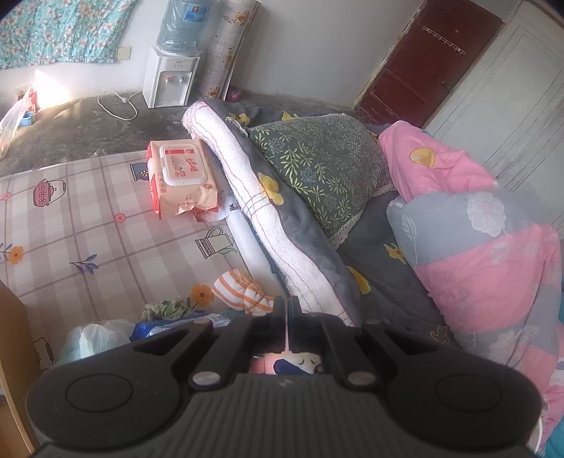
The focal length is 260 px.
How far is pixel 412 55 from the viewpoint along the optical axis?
1.905 meters

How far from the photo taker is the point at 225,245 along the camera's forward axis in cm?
43.8

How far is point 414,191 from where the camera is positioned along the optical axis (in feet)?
1.927

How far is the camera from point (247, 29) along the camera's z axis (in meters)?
1.265

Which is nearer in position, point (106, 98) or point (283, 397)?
point (283, 397)

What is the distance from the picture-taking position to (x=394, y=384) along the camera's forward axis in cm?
5.5

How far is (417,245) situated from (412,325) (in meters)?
0.169

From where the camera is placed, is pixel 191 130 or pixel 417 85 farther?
pixel 417 85

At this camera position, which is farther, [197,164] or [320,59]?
[320,59]

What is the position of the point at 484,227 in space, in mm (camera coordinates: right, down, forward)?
(394, -24, 410)

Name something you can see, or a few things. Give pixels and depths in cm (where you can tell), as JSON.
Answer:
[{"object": "water dispenser", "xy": [171, 73]}, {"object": "orange-striped cloth", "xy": [243, 290], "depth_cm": 35.6}, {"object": "plaid table cover", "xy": [88, 229], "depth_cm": 34.2}, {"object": "green cloth", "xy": [165, 308], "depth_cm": 30.5}, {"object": "blue packet", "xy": [151, 327]}, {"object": "white-lined grey blanket", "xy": [282, 225], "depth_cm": 41.5}]

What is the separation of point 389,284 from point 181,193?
426 mm

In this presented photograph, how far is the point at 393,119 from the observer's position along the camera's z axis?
231.9 cm

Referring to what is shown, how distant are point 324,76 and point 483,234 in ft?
7.296

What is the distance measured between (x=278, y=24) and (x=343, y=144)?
1.519 metres

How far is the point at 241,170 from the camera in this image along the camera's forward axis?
432mm

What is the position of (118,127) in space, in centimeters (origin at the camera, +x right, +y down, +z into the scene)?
(-89.7, -60.8, 111.9)

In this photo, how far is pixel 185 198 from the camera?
1.337 ft
